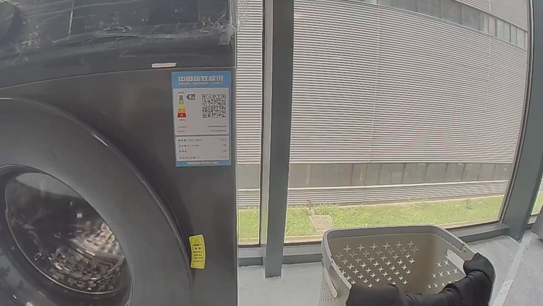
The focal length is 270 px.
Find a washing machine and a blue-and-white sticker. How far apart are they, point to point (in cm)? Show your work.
Washing machine: pixel (56, 157), depth: about 26.4 cm
Blue-and-white sticker: pixel (202, 94), depth: about 28.3 cm
Gap in the image plane: about 18.1 cm
Depth gap = 28.3 - 26.4 = 1.9 cm
Straight-line distance = sqrt(gap in the image plane^2 + depth gap^2) = sqrt(18.1^2 + 1.9^2) = 18.2 cm
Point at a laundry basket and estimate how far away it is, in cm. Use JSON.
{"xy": [419, 260], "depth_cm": 66.5}
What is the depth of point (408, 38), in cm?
87.2
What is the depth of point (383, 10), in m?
0.834
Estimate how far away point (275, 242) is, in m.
0.936
